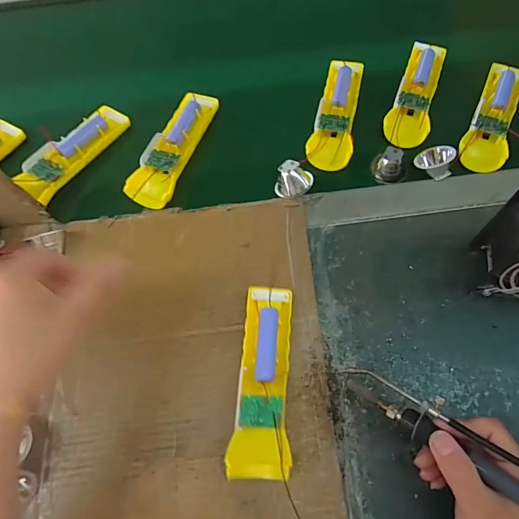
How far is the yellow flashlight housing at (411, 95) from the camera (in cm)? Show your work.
Edges: (425, 43), (401, 148)
Actual size ≈ 13.0 cm
Apparent size = √((425 - 401)² + (148 - 43)²) = 108 px
Focal length ≈ 390 px
Depth = focal length × actual size / apparent size = 390 × 13.0 / 108 = 46.9 cm
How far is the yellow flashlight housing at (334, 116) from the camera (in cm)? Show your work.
Edges: (340, 60), (326, 171)
Actual size ≈ 13.3 cm
Apparent size = √((340 - 326)² + (171 - 60)²) = 112 px
Depth = focal length × actual size / apparent size = 390 × 13.3 / 112 = 46.3 cm
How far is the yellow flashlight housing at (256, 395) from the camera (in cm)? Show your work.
Edges: (258, 286), (257, 479)
Actual size ≈ 17.2 cm
Apparent size = √((258 - 257)² + (479 - 286)²) = 193 px
Depth = focal length × actual size / apparent size = 390 × 17.2 / 193 = 34.8 cm
